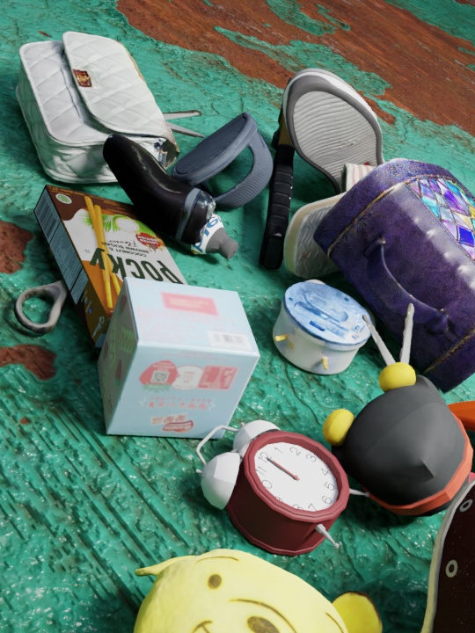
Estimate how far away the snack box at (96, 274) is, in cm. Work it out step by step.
Edge pixels: (43, 190), (186, 282)
Actual span parallel to the image plane ≈ 15.1 cm
Apparent span = √((186 − 43)² + (282 − 190)²) = 170 px
Focal length ≈ 810 px
Distance from the camera = focal length × actual span ÷ apparent span = 810 × 15.1 ÷ 170 = 71.9 cm
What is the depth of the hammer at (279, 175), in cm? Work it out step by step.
Edge pixels: (285, 95), (266, 268)
Actual span parallel to the image plane ≈ 20.8 cm
Apparent span = √((285 − 266)² + (268 − 95)²) = 174 px
Distance from the camera = focal length × actual span ÷ apparent span = 810 × 20.8 ÷ 174 = 96.8 cm
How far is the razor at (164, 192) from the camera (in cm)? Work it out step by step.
Edge pixels: (102, 149), (206, 224)
Actual span parallel to the image plane ≈ 12.4 cm
Apparent span = √((206 − 102)² + (224 − 149)²) = 128 px
Distance from the camera = focal length × actual span ÷ apparent span = 810 × 12.4 ÷ 128 = 78.5 cm
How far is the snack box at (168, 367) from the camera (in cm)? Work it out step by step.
Edge pixels: (98, 357), (259, 357)
Actual span parallel to the image plane ≈ 12.2 cm
Apparent span = 259 − 98 = 161 px
Distance from the camera = focal length × actual span ÷ apparent span = 810 × 12.2 ÷ 161 = 61.4 cm
